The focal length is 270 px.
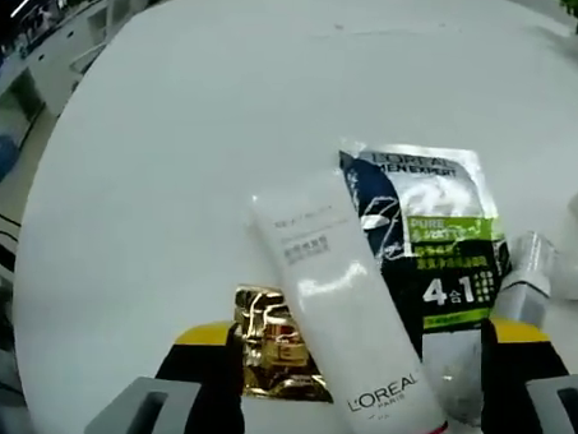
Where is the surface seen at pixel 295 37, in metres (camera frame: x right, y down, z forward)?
(-0.005, -0.236, 0.304)

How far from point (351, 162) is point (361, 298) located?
99mm

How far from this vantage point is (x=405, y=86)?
0.234 metres

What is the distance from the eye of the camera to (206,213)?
18.3cm

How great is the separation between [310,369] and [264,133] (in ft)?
0.570

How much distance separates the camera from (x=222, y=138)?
0.217 meters

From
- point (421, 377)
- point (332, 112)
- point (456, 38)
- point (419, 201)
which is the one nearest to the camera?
point (421, 377)

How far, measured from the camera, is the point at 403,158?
0.181m

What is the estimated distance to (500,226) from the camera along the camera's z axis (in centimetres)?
14.9

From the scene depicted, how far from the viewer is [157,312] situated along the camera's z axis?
0.153 m

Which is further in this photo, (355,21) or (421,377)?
(355,21)

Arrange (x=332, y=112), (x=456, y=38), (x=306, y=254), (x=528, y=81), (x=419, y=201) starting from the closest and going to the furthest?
(x=306, y=254)
(x=419, y=201)
(x=332, y=112)
(x=528, y=81)
(x=456, y=38)

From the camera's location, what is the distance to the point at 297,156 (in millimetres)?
198

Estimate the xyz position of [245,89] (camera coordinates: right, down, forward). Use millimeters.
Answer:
(-49, -125, 249)

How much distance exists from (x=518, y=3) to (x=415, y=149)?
1.510 m

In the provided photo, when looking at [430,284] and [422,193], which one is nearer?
[430,284]

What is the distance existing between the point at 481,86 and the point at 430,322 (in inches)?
11.20

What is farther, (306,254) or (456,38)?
(456,38)

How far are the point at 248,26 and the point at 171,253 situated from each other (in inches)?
14.12

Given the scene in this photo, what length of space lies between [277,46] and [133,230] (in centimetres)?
26.6

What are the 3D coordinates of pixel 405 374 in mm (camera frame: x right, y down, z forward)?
(47, 71, 96)

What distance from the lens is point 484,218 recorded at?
153mm

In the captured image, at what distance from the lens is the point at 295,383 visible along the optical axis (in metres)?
0.125
